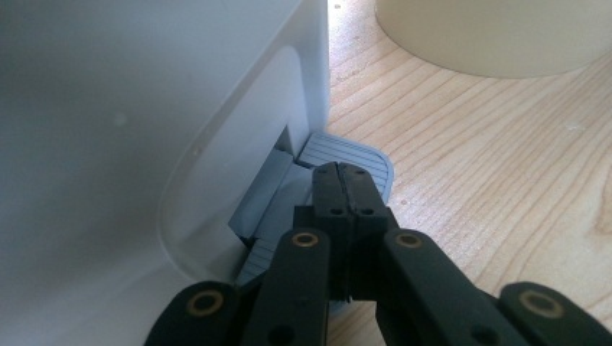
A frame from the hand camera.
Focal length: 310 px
Seen from the camera, point x=422, y=250 lies at a depth of 2.5 inches.
The camera is separated from point x=491, y=280 by 4.4 inches.
The range from the camera to point x=570, y=43 is 5.7 inches.
The camera sees point x=494, y=157 at a depth of 5.4 inches.
